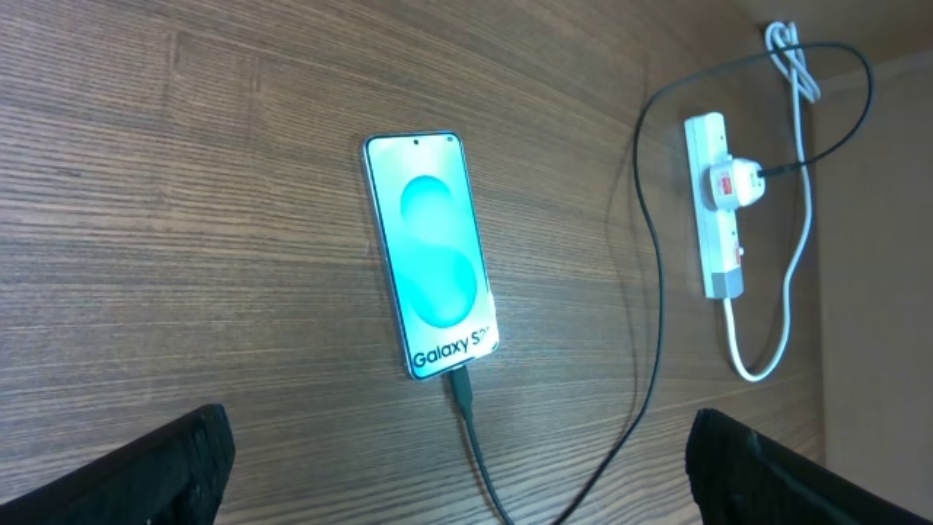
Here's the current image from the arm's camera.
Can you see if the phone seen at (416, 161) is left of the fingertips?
yes
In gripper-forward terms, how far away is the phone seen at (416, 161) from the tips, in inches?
approx. 8.3 in
